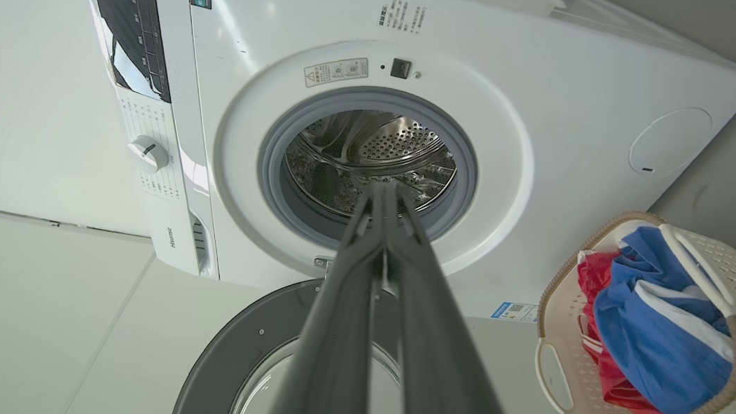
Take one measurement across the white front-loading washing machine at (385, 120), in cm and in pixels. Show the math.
Actual size ≈ 80.9 cm
Edges: (116, 86), (691, 159)
Size in pixels = sqrt((691 - 116)^2 + (159 - 86)^2) = 580 px
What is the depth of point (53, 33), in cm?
100.7
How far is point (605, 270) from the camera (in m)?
0.513
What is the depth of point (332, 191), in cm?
82.6
